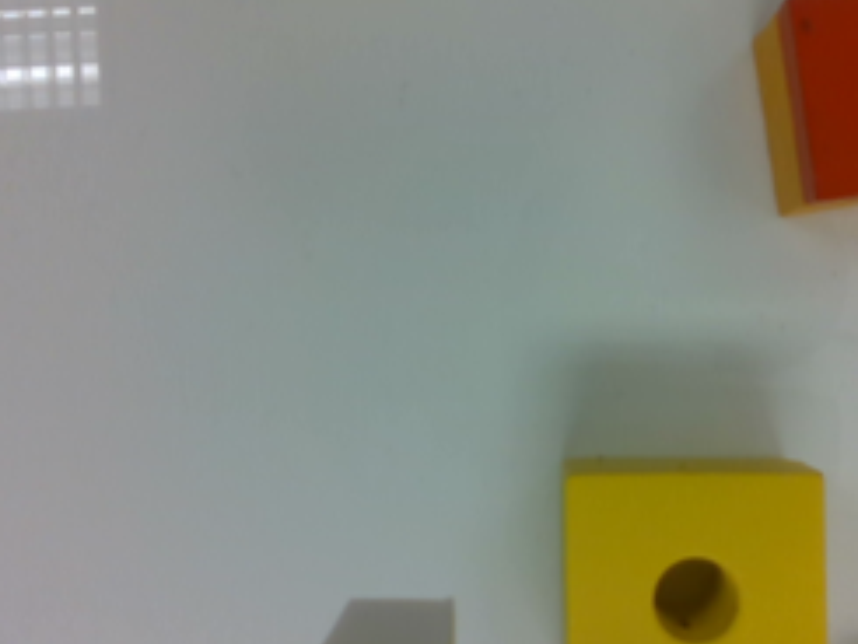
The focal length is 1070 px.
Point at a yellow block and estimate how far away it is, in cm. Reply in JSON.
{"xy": [698, 586], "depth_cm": 22.4}
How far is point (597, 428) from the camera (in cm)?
23.5
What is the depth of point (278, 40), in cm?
23.4
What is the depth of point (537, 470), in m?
0.235
